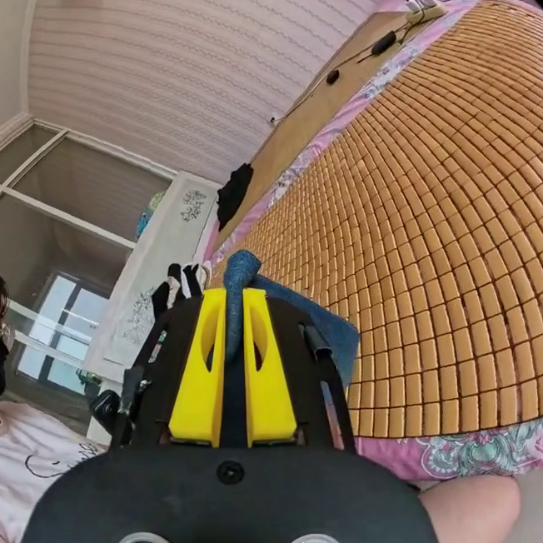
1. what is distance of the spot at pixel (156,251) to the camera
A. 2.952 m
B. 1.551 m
B
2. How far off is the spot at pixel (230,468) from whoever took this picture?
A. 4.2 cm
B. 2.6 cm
A
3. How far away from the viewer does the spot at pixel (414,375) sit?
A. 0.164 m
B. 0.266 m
B
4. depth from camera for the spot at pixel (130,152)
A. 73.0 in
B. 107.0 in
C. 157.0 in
A
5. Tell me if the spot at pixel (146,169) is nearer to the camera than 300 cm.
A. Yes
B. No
A
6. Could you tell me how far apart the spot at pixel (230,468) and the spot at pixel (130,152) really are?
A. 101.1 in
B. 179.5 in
A
